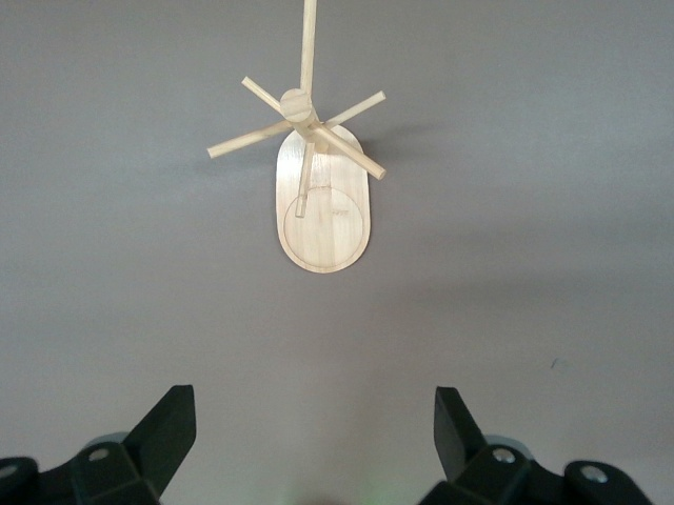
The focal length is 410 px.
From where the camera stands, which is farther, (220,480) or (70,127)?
(220,480)

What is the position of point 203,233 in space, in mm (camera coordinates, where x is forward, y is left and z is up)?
(615, 206, 36)

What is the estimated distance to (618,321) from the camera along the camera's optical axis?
2.065 feet

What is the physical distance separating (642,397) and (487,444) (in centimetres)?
71.3

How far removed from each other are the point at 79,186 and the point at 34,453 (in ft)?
1.50

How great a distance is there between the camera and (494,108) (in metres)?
0.58

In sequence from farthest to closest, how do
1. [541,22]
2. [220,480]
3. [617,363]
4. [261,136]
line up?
1. [220,480]
2. [617,363]
3. [541,22]
4. [261,136]

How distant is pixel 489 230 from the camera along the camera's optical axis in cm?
61.0

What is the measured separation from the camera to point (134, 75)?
579mm

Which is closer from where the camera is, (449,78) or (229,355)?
(449,78)

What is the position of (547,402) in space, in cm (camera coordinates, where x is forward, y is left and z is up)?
(65.3, -33.3, -23.5)

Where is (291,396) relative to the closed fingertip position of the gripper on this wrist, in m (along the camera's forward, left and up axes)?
(0.492, 0.069, -0.162)

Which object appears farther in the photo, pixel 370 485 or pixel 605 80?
pixel 370 485

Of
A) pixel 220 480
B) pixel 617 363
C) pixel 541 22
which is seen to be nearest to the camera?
pixel 541 22

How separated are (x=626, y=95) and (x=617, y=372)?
0.42 metres

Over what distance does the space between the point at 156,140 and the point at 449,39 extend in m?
0.44

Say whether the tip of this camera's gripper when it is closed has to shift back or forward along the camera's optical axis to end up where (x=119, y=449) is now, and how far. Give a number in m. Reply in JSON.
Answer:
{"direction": "back", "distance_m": 0.058}

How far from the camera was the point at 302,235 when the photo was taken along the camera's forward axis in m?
0.61

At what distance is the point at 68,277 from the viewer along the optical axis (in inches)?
24.71

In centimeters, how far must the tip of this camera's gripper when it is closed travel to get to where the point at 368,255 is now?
46.1

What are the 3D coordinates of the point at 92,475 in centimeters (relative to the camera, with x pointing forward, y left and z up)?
(9.6, 5.9, -5.2)

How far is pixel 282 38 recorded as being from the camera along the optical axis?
57.0 centimetres

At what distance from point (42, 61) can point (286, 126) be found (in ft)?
1.53

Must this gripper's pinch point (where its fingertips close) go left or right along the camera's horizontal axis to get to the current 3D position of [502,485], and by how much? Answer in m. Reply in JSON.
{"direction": "right", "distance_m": 0.048}

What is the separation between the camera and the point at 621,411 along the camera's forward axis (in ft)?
2.14

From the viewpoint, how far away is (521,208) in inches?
23.78

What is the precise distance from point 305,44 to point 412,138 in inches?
11.29
